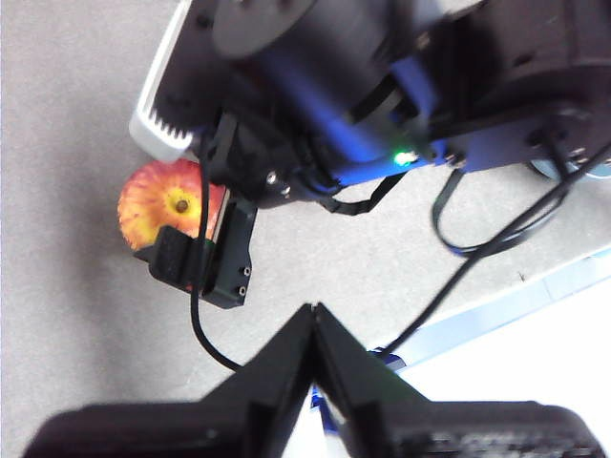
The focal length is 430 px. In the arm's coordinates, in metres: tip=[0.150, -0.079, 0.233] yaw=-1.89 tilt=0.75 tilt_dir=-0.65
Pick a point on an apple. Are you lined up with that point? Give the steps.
Apple: at (158, 202)
Where the gripper would land if it went straight down: (227, 367)
Gap right in the image ≈ -0.060 m
Gap up in the image ≈ 0.100 m
Image right, in the arm's axes = (cos(yaw), sin(yaw)) = (cos(-1.89), sin(-1.89)) = (-0.314, -0.949)
Image up, in the arm's axes = (-sin(yaw), cos(yaw)) = (0.949, -0.314)
Move = gap right × image right + gap up × image up = -0.060 × (-0.314, -0.949) + 0.100 × (0.949, -0.314) = (0.114, 0.026) m
Target = tip + move = (0.150, -0.079) + (0.114, 0.026) = (0.264, -0.053) m
Length of the move = √(0.114² + 0.026²) = 0.117 m
Lined up (within 0.02 m)? 0.117 ≥ 0.02, so no
